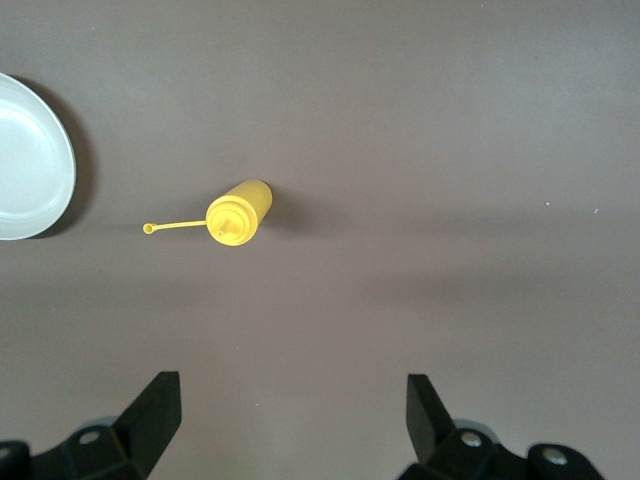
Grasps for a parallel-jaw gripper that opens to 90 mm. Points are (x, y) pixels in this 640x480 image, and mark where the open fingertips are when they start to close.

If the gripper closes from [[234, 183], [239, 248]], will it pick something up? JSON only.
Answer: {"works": true}

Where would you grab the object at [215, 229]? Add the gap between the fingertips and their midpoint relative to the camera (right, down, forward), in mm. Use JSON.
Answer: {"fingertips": [[211, 190], [261, 241]], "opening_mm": 68, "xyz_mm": [-83, -24, 373]}

